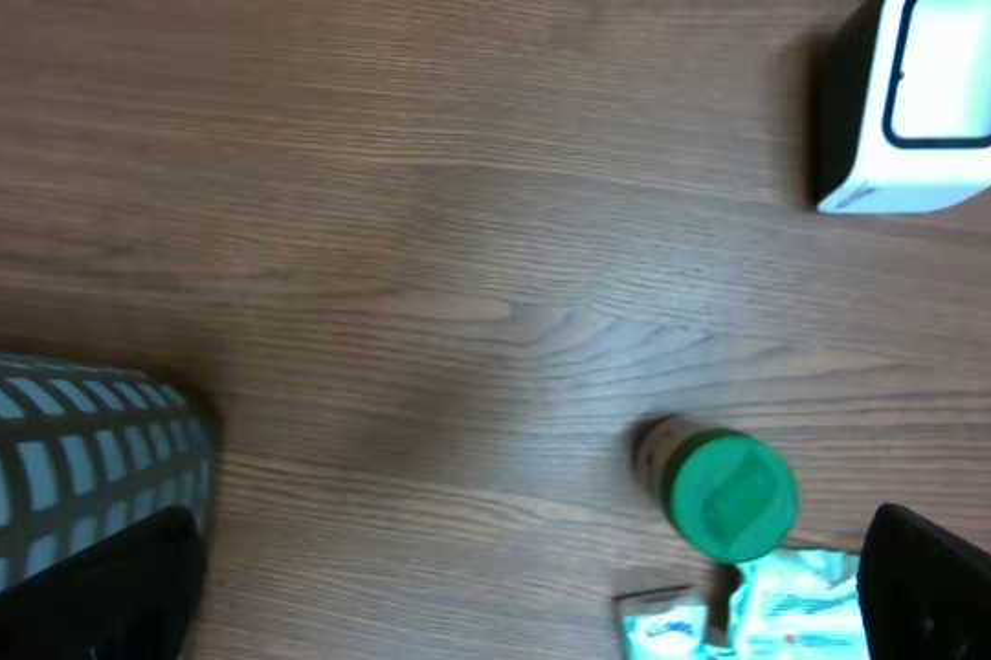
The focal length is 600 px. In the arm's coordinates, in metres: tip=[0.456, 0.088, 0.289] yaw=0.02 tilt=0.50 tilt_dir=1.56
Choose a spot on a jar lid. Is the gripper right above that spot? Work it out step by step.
Jar lid: at (733, 501)
Where the gripper would land: (486, 403)
Gap right in the image ~ 0.125 m
Gap up in the image ~ -0.043 m
Image right, in the arm's axes = (cos(yaw), sin(yaw)) = (cos(0.02), sin(0.02)) = (1.000, 0.020)
Image up, in the arm's axes = (-sin(yaw), cos(yaw)) = (-0.020, 1.000)
Move = gap right * image right + gap up * image up = 0.125 * (1.000, 0.020) + (-0.043) * (-0.020, 1.000) = (0.126, -0.040) m
Goal = tip + move = (0.456, 0.088) + (0.126, -0.040) = (0.582, 0.048) m
Distance to move = sqrt(0.126**2 + (-0.040)**2) = 0.132 m
Lined up (within 0.02 m)? 0.132 >= 0.02, so no
